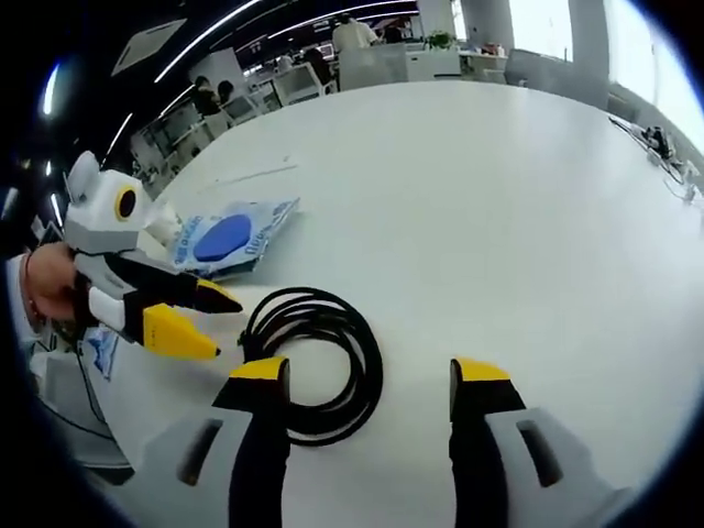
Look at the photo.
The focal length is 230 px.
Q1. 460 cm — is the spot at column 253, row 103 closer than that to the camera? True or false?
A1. true

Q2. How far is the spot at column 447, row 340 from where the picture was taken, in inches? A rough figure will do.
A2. 6 in

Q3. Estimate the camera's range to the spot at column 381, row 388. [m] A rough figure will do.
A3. 0.13 m

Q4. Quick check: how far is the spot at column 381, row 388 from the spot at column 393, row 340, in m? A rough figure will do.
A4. 0.04 m

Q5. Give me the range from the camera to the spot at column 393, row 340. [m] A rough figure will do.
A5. 0.16 m

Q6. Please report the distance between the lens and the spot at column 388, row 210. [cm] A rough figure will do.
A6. 24 cm

